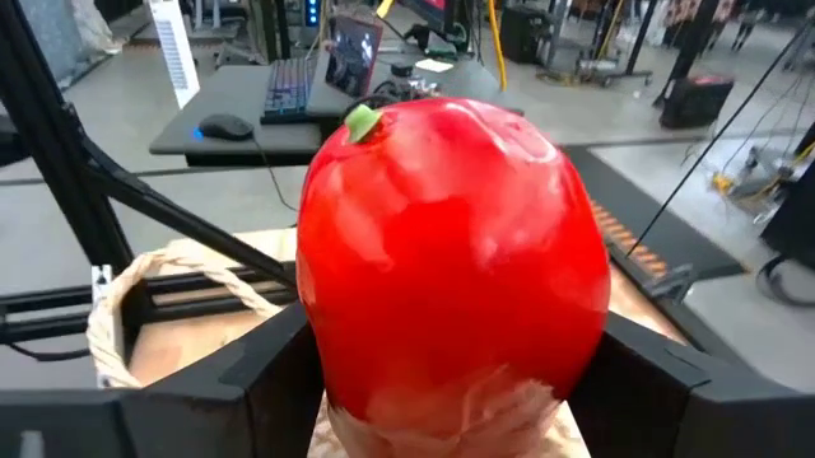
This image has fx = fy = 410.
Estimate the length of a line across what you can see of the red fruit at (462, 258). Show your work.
True size ≈ 5.4 cm
Endpoints: (304, 303), (593, 222)
Size in the image = √((593 - 304)² + (303 - 222)²) = 300 px
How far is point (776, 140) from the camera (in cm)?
316.3
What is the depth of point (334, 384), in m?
0.079
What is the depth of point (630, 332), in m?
0.077
